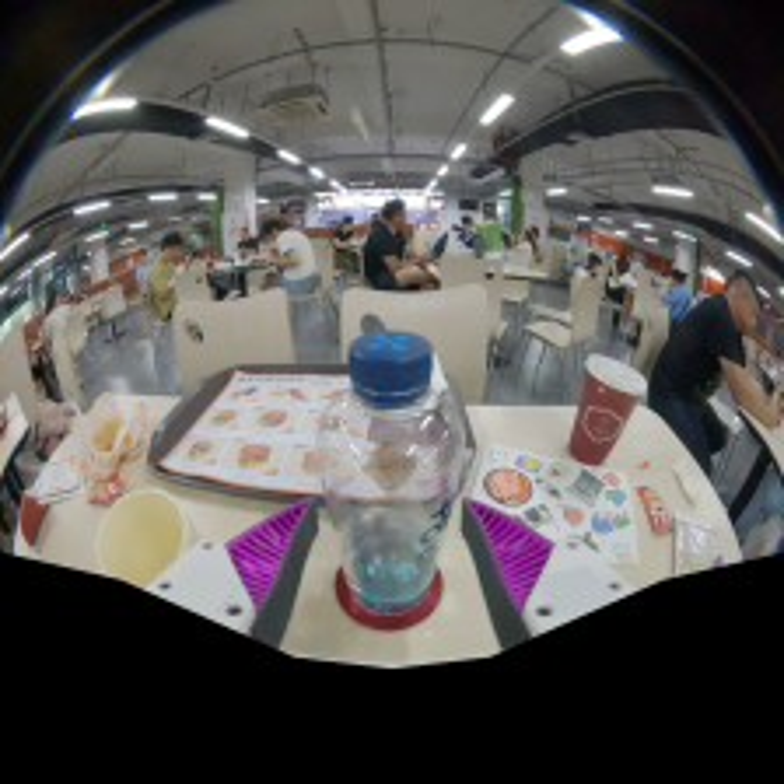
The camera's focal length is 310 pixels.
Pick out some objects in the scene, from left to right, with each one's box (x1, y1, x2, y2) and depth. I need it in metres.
brown serving tray: [147, 364, 476, 504], 0.391 m
sticker sheet: [161, 371, 350, 494], 0.377 m
beige chair: [172, 290, 294, 392], 0.662 m
beige chair: [175, 270, 214, 304], 1.715 m
red coaster: [336, 567, 444, 630], 0.185 m
beige chair: [340, 284, 486, 406], 0.660 m
sticker sheet: [472, 444, 637, 564], 0.284 m
beige chair: [525, 276, 602, 392], 1.571 m
red paper cup: [570, 357, 648, 466], 0.269 m

